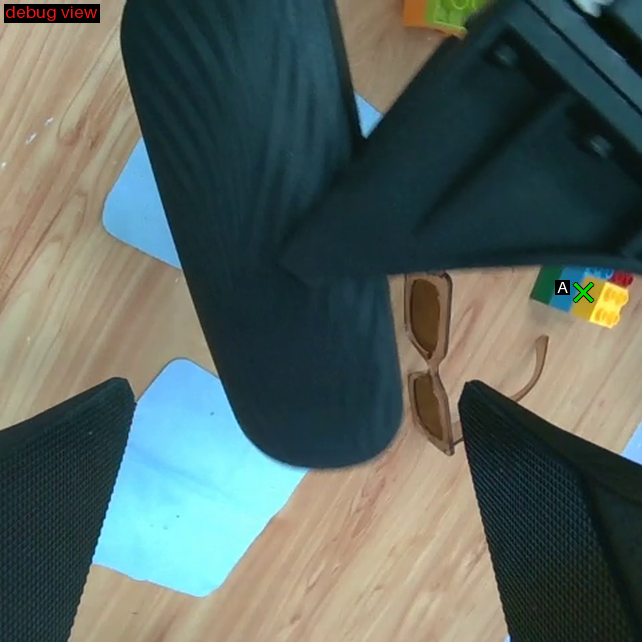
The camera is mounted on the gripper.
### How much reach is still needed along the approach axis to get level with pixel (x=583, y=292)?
About 21.4 cm along the axis.

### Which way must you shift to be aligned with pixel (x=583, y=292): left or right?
Right, no doubt.

